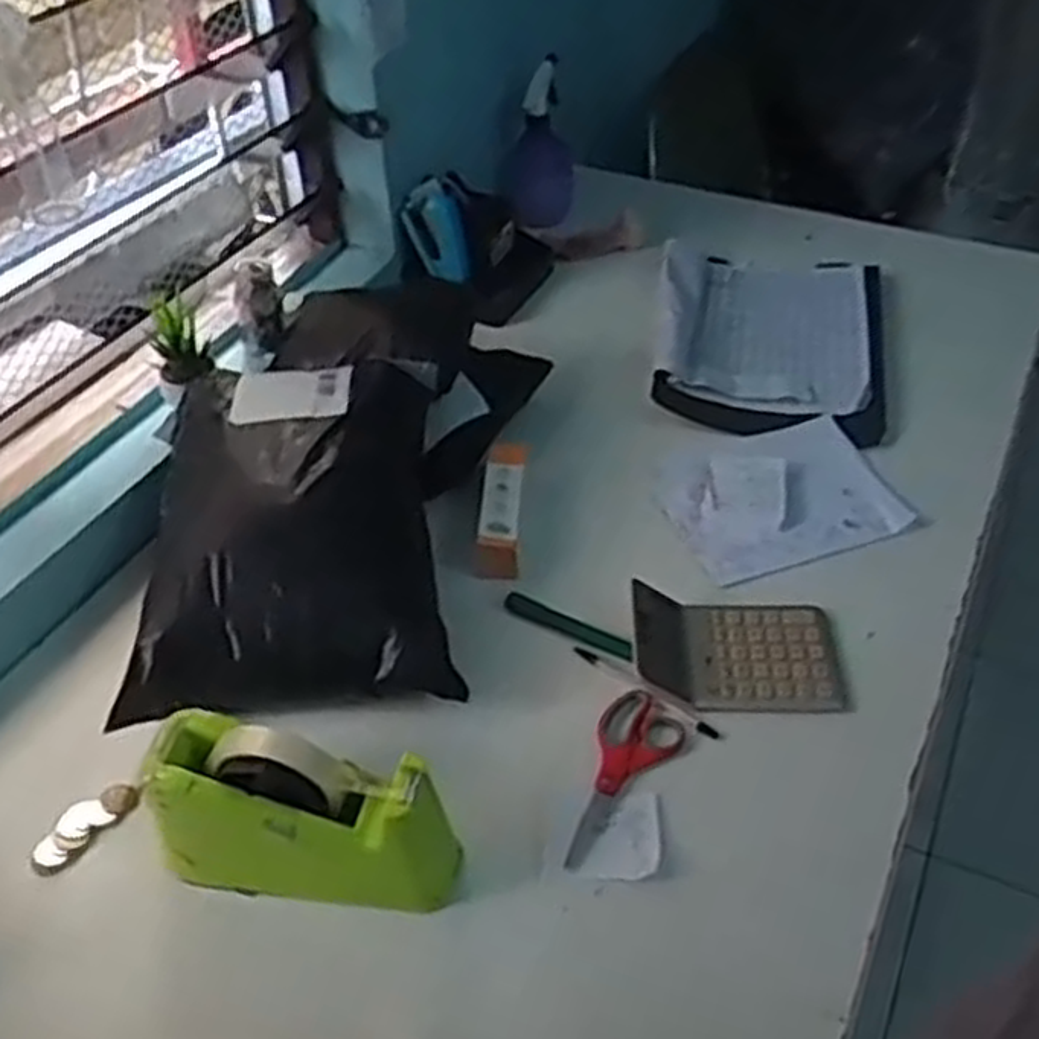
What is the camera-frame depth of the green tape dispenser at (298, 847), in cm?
71.0
